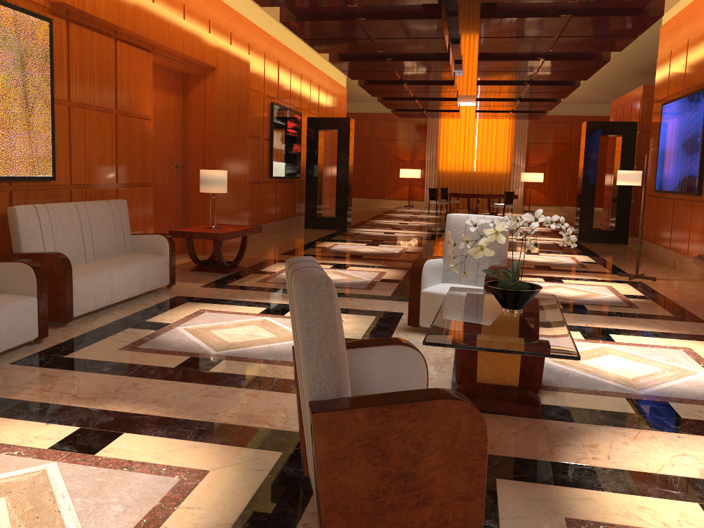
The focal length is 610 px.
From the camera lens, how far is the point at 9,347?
13.2 ft

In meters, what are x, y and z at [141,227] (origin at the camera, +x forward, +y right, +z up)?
(7.30, -2.52, 0.15)

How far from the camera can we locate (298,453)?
9.18 ft

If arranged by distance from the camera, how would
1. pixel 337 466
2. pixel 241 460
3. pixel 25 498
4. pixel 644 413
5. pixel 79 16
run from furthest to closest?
pixel 79 16 → pixel 644 413 → pixel 241 460 → pixel 25 498 → pixel 337 466

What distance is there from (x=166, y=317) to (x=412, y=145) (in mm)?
20333

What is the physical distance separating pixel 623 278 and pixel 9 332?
23.8ft

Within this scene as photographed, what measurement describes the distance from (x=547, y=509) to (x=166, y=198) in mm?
7258

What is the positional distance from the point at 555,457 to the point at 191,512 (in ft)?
5.41

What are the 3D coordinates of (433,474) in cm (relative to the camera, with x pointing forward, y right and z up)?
(191, 26, -74)

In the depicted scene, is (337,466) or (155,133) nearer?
(337,466)

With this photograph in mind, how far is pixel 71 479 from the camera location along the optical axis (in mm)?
2504

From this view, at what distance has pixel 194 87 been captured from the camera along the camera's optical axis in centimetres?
889

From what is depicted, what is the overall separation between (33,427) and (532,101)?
1505 cm

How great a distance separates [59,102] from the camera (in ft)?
18.9

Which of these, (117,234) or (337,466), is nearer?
(337,466)

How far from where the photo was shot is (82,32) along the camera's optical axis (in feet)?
19.7

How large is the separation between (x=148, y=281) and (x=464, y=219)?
3.10 metres

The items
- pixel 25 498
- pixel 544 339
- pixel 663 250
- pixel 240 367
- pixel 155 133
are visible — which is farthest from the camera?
pixel 663 250

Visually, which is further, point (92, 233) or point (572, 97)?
point (572, 97)

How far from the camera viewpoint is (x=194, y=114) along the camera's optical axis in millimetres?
8931

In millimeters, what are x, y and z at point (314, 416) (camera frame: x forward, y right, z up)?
(1824, -112, -531)

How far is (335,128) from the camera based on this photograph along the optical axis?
13.5m

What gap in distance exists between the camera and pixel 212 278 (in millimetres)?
7160
